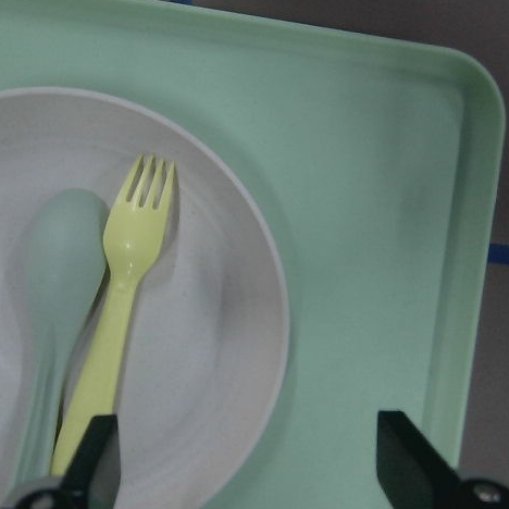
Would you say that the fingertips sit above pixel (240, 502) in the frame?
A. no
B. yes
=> B
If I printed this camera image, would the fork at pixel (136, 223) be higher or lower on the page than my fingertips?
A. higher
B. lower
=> A
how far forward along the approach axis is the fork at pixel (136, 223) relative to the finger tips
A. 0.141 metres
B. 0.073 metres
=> B
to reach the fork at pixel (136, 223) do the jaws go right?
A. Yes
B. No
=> B
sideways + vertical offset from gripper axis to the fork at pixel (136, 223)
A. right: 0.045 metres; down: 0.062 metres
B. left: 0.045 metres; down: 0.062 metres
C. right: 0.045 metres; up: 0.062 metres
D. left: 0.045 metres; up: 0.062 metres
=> D
